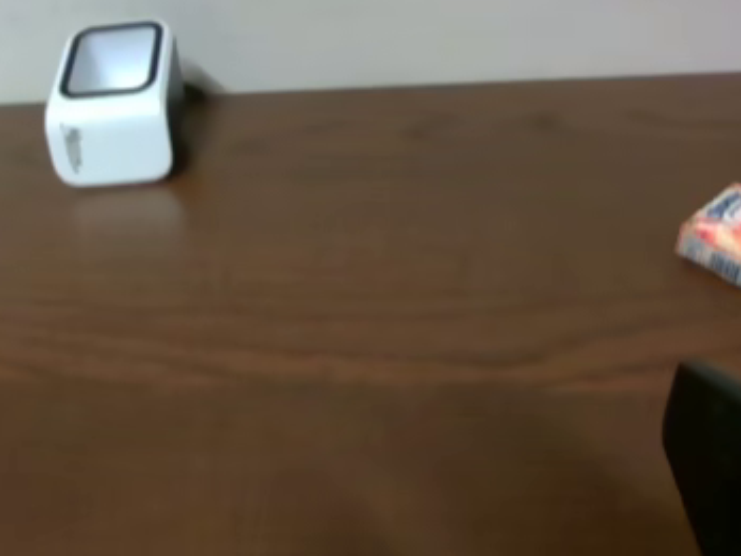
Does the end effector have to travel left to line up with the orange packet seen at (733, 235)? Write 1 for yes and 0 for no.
0
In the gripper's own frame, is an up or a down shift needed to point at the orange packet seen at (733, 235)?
down
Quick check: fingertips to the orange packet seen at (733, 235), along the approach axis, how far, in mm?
233 mm
